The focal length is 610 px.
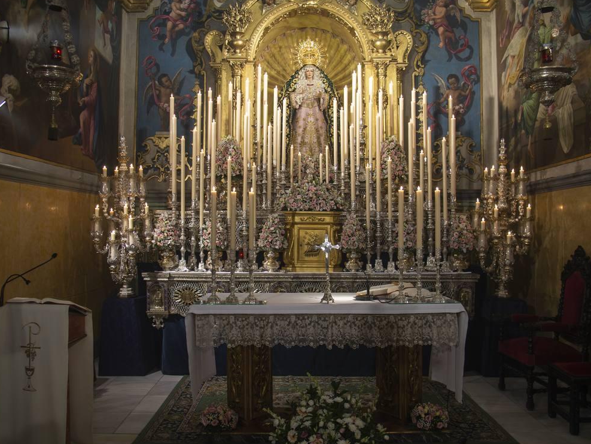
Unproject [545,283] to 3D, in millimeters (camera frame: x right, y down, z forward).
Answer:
(3107, 764, 7630)

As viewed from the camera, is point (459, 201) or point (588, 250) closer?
point (588, 250)

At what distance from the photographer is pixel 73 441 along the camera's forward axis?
4958 millimetres

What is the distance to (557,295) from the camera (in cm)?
723

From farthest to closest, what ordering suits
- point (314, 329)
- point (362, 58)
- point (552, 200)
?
point (362, 58)
point (552, 200)
point (314, 329)

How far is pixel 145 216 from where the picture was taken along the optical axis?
746 centimetres

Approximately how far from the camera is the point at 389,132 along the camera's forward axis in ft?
29.0

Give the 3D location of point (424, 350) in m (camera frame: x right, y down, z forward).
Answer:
(1.56, 1.55, 7.44)

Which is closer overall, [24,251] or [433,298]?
[433,298]

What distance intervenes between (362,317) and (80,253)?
14.1ft

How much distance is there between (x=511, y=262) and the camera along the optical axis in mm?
7343

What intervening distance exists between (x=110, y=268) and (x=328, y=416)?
3.85 meters

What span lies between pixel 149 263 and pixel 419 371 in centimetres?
420

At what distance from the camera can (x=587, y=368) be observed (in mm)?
5492

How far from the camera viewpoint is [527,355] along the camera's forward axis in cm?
605

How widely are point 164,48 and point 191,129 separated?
4.33 feet

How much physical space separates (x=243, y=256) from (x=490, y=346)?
3140mm

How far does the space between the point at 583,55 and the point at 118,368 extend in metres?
6.45

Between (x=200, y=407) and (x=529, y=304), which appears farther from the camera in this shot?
(x=529, y=304)

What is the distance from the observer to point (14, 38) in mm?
6306

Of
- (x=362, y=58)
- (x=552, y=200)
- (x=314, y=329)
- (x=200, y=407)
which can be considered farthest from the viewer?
(x=362, y=58)

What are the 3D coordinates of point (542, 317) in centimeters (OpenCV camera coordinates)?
(272, 105, 675)

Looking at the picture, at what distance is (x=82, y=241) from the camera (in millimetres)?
8003
